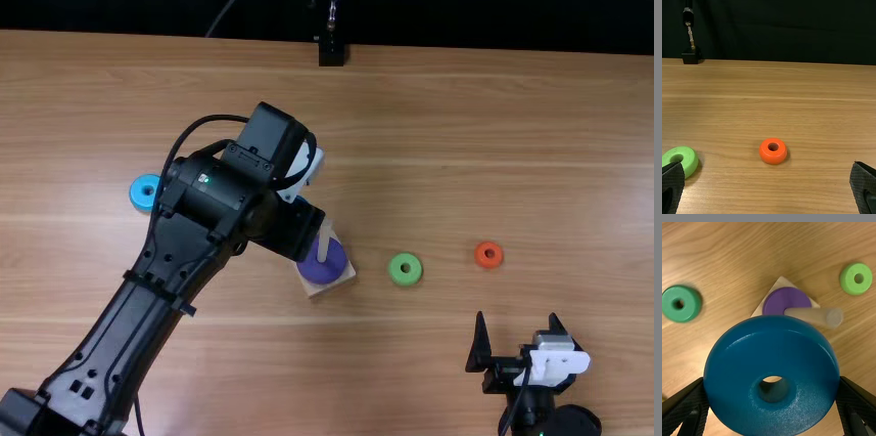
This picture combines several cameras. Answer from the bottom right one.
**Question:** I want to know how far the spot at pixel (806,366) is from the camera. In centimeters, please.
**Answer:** I'd estimate 7.7cm.

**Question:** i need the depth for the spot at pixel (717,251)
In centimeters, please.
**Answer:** The camera is 27.5cm from the spot at pixel (717,251).

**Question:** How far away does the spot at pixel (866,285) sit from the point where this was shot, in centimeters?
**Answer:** 28.8cm.

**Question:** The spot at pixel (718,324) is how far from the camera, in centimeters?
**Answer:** Close to 28.9cm.

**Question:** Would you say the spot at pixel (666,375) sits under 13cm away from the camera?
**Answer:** no

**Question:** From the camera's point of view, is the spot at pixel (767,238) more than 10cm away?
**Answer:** yes

